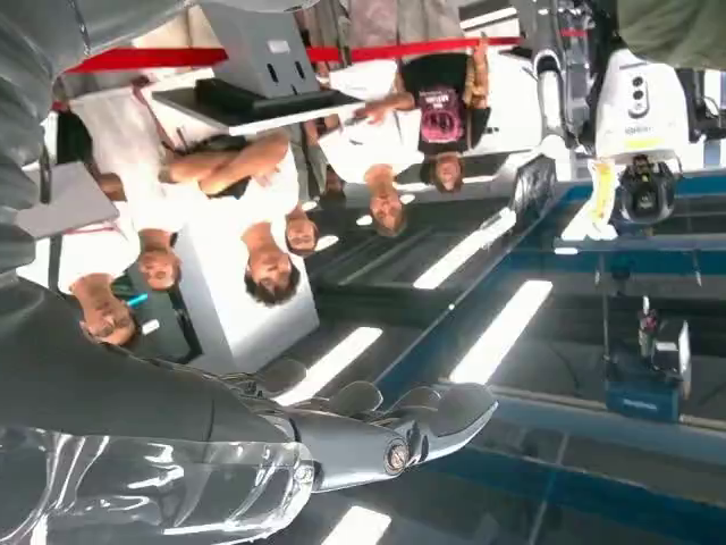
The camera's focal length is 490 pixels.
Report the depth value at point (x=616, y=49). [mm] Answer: About 1639 mm from the camera.
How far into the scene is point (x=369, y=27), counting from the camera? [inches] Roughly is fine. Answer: I'd say 89 in.
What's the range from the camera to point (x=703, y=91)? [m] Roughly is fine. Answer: Close to 1.61 m.
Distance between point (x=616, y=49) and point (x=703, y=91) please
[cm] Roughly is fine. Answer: Best guess: 32 cm.
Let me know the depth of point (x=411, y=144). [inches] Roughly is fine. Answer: I'd say 100 in.
